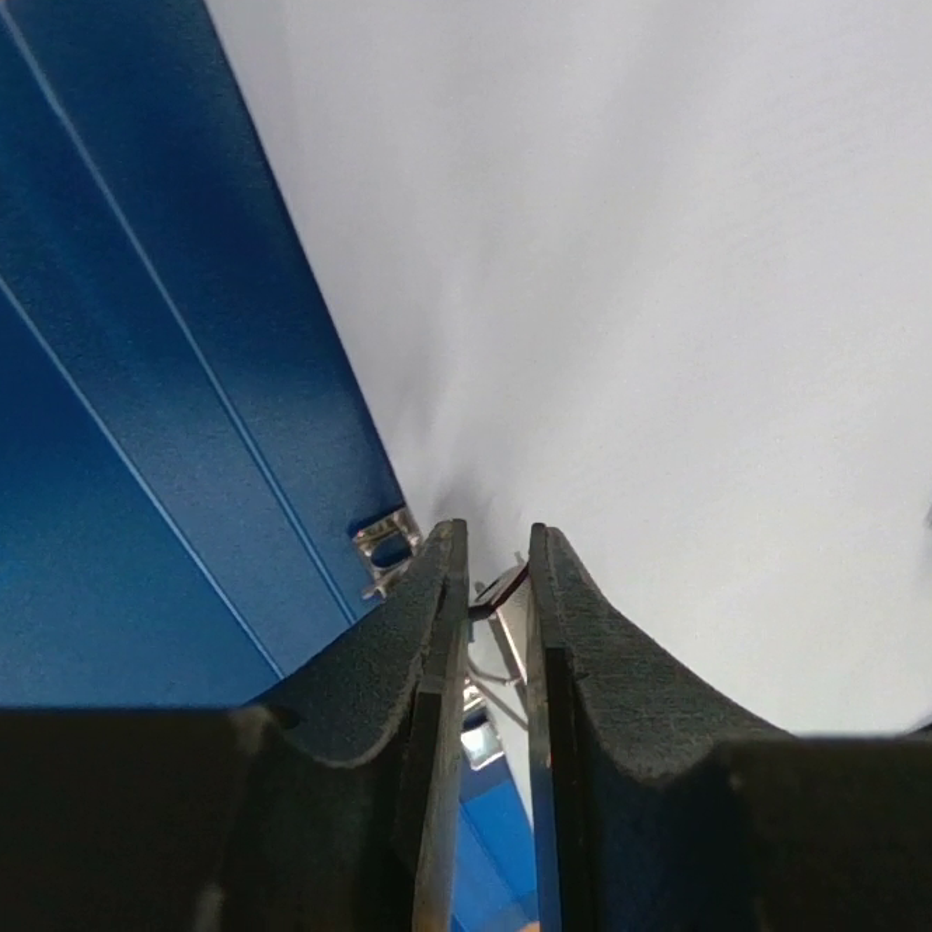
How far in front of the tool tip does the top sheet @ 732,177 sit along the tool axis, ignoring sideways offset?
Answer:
around 7.5 centimeters
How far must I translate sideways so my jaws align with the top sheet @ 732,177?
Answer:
right by 4.5 centimeters
